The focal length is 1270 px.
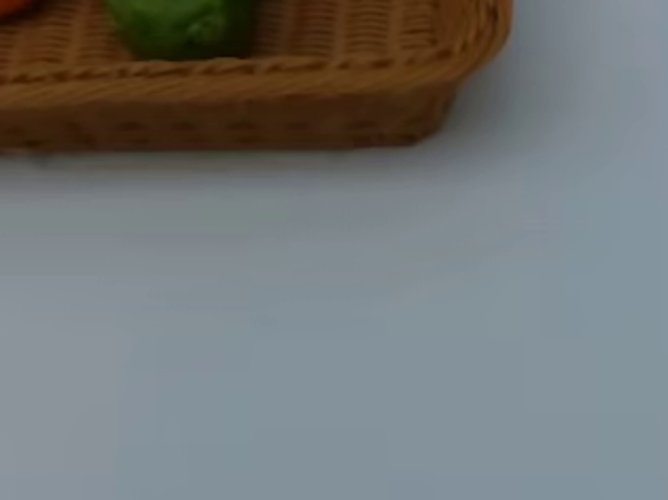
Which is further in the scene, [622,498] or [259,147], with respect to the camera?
[259,147]

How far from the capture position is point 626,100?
57.2 cm

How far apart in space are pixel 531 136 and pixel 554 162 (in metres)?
0.019

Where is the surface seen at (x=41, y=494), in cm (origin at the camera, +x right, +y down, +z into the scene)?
(-10.5, 8.8, 46.0)

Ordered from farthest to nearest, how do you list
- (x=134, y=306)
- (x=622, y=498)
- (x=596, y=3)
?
(x=596, y=3)
(x=134, y=306)
(x=622, y=498)

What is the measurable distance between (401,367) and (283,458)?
0.059 m

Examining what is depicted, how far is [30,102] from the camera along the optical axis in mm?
508

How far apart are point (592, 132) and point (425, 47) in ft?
0.288

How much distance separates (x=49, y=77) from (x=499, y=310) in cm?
19.8

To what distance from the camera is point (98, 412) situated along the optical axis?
1.582ft

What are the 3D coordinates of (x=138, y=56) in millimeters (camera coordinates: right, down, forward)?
(-84, -84, 565)

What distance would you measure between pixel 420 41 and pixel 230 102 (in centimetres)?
11.3

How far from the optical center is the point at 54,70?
51.1cm

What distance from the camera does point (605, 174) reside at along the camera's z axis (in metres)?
0.542

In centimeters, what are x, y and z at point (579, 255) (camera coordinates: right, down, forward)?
(9.9, 0.2, 51.3)

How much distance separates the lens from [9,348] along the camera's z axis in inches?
19.95

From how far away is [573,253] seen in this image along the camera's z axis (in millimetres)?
514

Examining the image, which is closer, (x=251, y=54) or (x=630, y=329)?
(x=630, y=329)

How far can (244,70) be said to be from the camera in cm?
50.6

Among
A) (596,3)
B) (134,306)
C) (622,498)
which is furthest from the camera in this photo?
(596,3)

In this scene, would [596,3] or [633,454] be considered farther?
[596,3]

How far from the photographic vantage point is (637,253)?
0.511 m

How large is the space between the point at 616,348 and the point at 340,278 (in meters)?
0.113
